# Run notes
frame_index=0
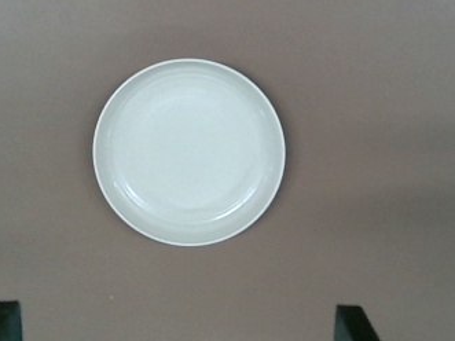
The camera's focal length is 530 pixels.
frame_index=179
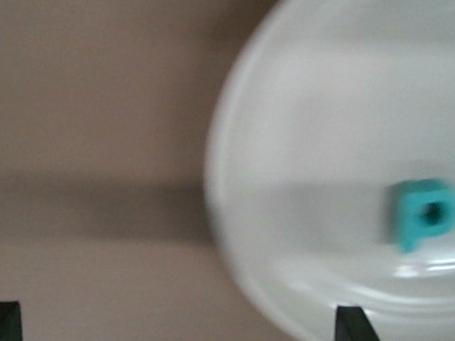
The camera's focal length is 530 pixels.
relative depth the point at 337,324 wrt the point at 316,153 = -65 mm
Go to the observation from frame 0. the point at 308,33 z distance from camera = 542 mm
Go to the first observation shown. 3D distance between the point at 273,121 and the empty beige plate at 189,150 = 97 mm
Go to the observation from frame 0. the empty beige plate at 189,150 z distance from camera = 569 mm
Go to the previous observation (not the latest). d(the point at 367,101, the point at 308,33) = 95 mm
